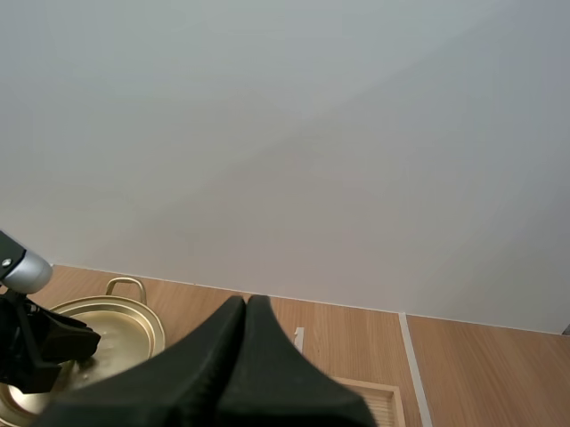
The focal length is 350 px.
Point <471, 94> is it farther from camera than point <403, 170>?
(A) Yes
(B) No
B
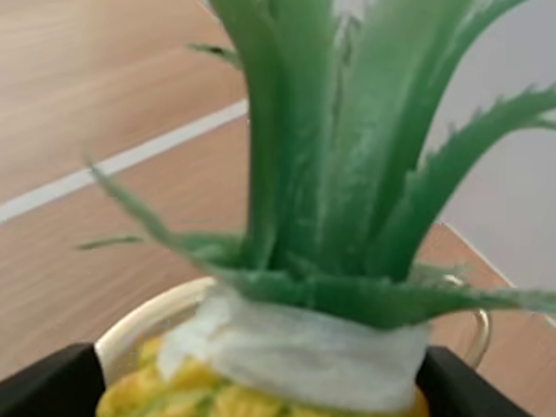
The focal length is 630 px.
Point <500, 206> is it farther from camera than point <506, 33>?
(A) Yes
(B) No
A
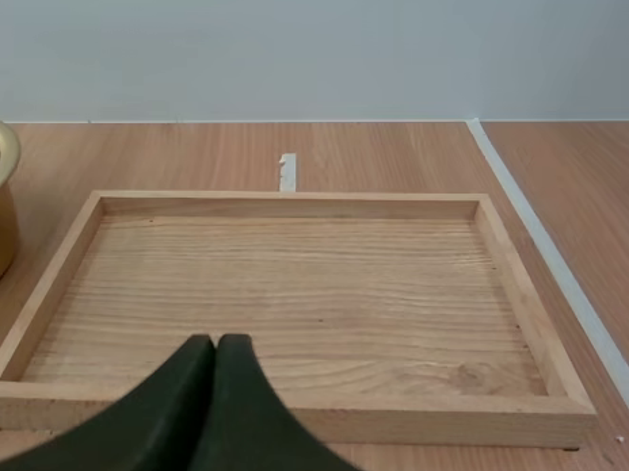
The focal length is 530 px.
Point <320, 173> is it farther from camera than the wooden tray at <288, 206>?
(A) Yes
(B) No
A
